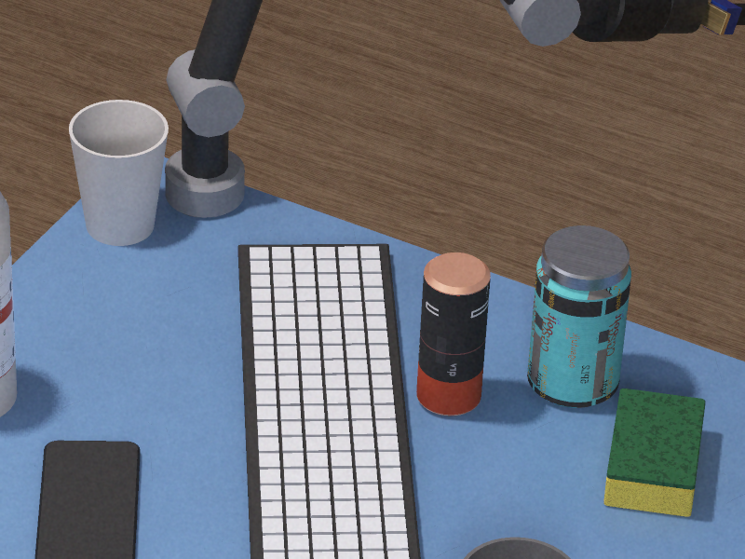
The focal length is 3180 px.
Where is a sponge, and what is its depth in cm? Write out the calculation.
Pixel: (655, 452)
Opposite edges: (611, 446), (698, 458)
Size in the image = √((698 - 611)² + (458 - 446)²) = 88 px
Physical size ≈ 6.9 cm
Depth = focal length · physical size / size in the image = 3180 · 6.9 / 88 = 249.3 cm
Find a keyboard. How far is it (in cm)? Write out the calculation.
Pixel: (324, 404)
Opposite edges: (244, 405), (404, 398)
Size in the image = √((404 - 244)² + (405 - 398)²) = 160 px
Physical size ≈ 13.0 cm
Depth = focal length · physical size / size in the image = 3180 · 13.0 / 160 = 258.4 cm
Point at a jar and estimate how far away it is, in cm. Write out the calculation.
Pixel: (579, 317)
Opposite edges: (571, 407), (588, 225)
Size in the image = √((588 - 571)² + (407 - 225)²) = 183 px
Physical size ≈ 15.1 cm
Depth = focal length · physical size / size in the image = 3180 · 15.1 / 183 = 262.4 cm
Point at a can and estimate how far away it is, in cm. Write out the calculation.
Pixel: (453, 334)
Opposite edges: (420, 331), (485, 336)
Size in the image = √((485 - 420)² + (336 - 331)²) = 65 px
Physical size ≈ 5.2 cm
Depth = focal length · physical size / size in the image = 3180 · 5.2 / 65 = 254.4 cm
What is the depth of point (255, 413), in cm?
255.7
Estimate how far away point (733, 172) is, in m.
4.245
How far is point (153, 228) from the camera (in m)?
2.763
